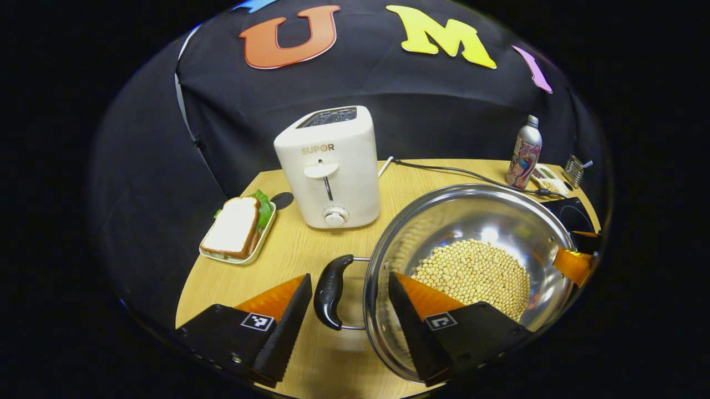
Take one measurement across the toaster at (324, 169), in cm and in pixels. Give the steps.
Actual size ≈ 11.1 cm
Edges: (285, 174), (377, 163)
Size in pixels = √((377 − 285)² + (174 − 163)²) = 93 px
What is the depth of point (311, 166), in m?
0.188
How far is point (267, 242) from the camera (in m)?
0.258
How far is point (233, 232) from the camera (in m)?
0.229
